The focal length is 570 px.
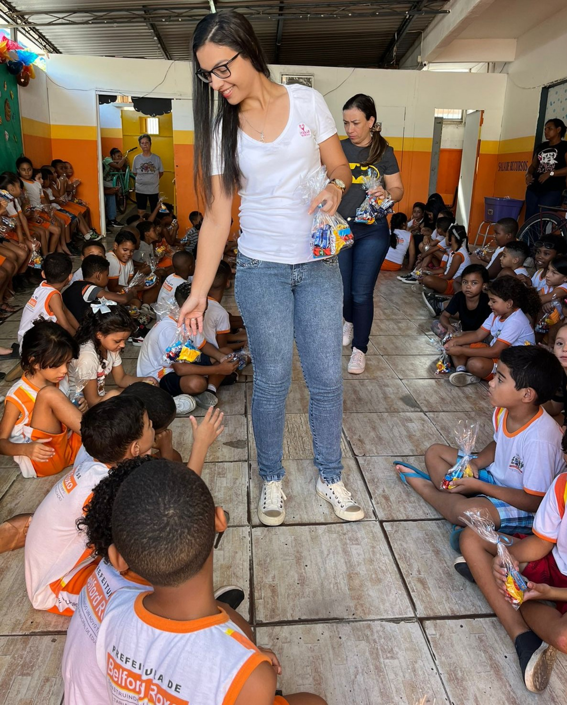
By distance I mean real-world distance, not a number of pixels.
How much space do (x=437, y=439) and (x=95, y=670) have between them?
2074mm

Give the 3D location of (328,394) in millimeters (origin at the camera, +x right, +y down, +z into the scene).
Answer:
(167, 157, 2125)

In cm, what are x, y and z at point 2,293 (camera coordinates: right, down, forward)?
(-267, -56, 542)

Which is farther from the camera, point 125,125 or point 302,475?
point 125,125

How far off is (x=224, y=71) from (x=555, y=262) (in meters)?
3.12

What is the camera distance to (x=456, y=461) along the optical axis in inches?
92.4

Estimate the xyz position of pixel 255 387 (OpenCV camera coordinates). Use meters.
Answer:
(-0.10, 0.13, 2.15)

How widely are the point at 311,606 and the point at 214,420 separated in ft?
2.21

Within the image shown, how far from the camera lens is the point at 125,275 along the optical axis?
5.16m

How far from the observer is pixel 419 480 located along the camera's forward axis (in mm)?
2359

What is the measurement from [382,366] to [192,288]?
226 cm

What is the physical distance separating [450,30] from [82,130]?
19.1ft

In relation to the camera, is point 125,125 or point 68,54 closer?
point 68,54

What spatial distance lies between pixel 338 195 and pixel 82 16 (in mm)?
9185

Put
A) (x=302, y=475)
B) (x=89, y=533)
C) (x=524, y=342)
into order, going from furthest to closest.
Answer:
1. (x=524, y=342)
2. (x=302, y=475)
3. (x=89, y=533)

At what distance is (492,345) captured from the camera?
3605mm

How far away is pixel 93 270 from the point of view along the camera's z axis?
12.7 ft

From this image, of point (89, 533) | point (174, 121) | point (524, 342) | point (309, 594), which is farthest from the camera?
point (174, 121)

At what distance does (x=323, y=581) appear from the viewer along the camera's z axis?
1886mm

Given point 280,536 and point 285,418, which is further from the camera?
point 285,418

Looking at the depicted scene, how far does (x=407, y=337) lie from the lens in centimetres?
464

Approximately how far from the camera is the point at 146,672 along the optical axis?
102 cm

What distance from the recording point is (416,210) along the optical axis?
842cm
